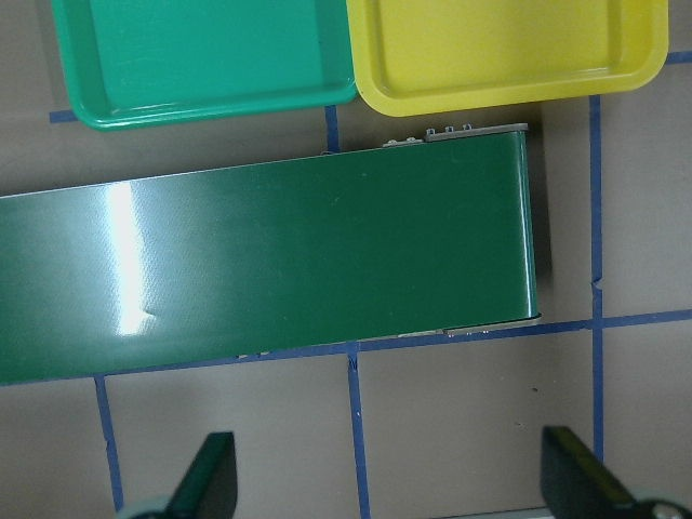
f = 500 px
Pixel [308, 436] sits 50 centimeters from the camera.
A string stretched from pixel [300, 399] to pixel [504, 319] would measure 21 centimeters.
Pixel [317, 498] sits 51 centimeters from the camera.
In this image, the depth of pixel [504, 319] is roughly 40 centimeters.
As the crow flies, pixel [74, 129] to pixel [566, 171] is 44 centimeters.
The distance between the camera and pixel [360, 337] comes out to 41 centimeters.
